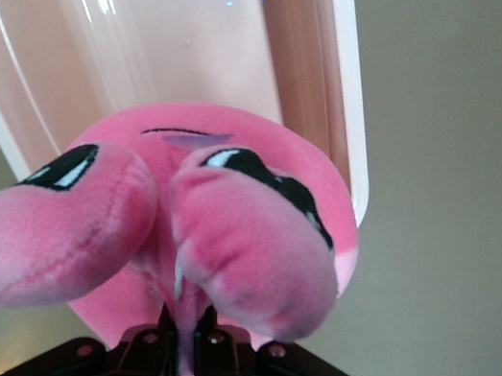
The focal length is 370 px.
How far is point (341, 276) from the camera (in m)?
0.17
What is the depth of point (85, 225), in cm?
9.8
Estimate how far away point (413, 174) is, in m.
0.40
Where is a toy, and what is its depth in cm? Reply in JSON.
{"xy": [190, 206], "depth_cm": 10.4}
